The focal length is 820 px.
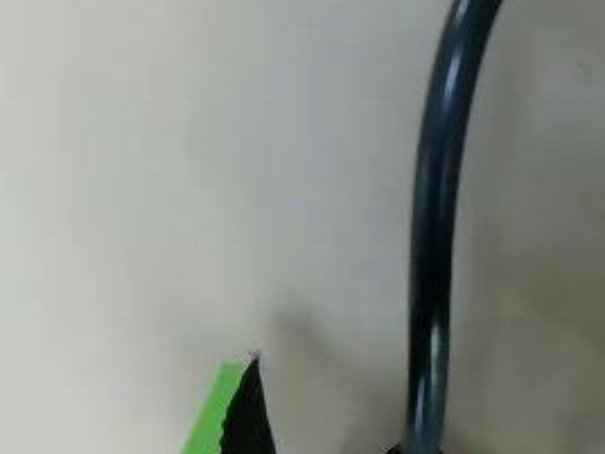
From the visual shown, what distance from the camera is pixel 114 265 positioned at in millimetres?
189

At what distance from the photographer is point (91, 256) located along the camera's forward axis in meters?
0.191

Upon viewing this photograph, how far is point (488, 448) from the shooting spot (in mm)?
165

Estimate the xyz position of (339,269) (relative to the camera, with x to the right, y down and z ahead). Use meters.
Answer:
(0.007, 0.009, 0.169)

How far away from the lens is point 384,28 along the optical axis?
0.514 ft

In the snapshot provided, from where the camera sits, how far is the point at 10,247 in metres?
0.200

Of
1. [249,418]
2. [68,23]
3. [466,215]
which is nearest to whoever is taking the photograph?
[249,418]

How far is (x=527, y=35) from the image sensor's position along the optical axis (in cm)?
14.7

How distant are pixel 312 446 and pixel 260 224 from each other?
0.165 feet

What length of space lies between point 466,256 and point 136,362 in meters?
0.083

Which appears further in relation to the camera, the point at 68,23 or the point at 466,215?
the point at 68,23

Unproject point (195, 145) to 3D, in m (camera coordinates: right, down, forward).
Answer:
(-0.023, -0.017, 0.176)

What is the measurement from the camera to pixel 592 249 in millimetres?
150

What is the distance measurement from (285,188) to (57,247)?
63 mm

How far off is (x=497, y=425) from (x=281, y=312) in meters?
0.051

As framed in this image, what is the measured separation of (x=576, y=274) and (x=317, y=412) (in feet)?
0.210

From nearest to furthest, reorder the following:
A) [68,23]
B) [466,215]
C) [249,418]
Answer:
[249,418]
[466,215]
[68,23]

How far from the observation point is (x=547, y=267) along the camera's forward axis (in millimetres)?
153

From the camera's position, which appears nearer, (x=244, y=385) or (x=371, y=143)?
(x=244, y=385)

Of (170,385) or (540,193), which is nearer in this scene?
(540,193)

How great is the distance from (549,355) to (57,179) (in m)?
0.118

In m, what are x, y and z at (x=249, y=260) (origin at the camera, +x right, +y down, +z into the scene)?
(-0.012, 0.007, 0.176)

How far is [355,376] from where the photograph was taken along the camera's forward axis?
0.565 feet
